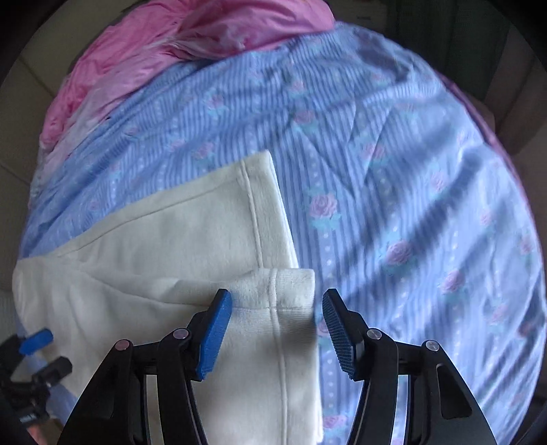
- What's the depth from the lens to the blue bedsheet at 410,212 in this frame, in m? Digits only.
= 0.128
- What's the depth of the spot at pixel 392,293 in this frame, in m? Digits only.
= 0.120
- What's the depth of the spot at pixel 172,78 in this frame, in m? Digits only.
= 0.270
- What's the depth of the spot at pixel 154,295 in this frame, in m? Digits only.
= 0.150
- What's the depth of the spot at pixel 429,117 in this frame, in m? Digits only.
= 0.138
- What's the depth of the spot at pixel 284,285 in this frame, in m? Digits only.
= 0.119
